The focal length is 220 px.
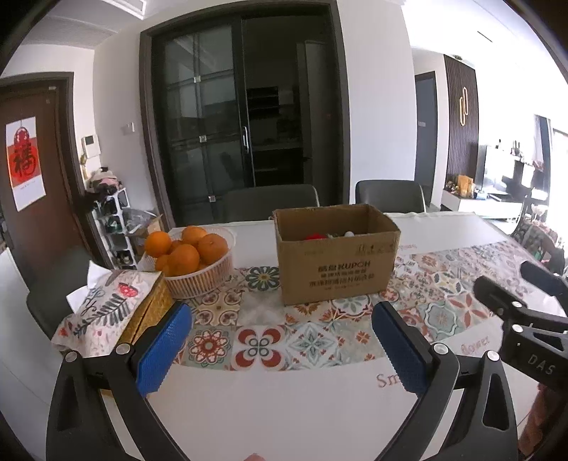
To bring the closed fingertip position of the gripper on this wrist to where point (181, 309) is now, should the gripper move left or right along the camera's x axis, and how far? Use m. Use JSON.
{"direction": "left", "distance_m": 0.051}

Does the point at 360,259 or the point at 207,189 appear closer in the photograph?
the point at 360,259

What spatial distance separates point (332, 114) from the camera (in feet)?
4.925

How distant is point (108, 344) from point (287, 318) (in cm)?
32.1

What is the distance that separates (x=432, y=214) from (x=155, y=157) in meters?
1.885

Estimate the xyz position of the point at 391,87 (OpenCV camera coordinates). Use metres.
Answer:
(0.828, -1.155, 1.183)

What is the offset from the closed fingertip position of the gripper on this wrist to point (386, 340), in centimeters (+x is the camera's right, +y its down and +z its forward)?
(5.1, 1.3, -4.2)

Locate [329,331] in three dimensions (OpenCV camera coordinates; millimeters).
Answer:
(88, 164, 369)

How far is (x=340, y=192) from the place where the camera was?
167.0 centimetres

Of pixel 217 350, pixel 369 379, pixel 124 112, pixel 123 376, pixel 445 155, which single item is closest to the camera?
pixel 123 376

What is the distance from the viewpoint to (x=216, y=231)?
62.2 cm

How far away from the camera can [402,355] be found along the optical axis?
73 millimetres

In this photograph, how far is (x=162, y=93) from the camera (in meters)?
1.253

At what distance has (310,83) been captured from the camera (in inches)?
54.70

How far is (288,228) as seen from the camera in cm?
50.3

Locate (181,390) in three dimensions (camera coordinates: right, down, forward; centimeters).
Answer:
(-16.3, 24.3, 26.6)

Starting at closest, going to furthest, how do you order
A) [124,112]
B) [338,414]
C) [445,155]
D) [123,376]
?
[123,376] < [338,414] < [124,112] < [445,155]

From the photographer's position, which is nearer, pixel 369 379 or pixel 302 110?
pixel 369 379

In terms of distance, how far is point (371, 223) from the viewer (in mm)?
490

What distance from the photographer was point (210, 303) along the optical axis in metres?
0.451

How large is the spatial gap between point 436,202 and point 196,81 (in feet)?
10.618

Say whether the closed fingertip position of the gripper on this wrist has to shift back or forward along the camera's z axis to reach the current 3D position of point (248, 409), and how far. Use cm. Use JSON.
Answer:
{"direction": "forward", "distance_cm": 11.5}

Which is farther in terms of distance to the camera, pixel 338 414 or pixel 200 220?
pixel 200 220

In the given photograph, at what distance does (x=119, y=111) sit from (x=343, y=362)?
212.7 cm

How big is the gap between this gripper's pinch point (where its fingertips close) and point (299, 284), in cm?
27.9

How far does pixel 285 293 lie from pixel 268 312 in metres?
0.054

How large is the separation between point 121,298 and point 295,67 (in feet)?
6.074
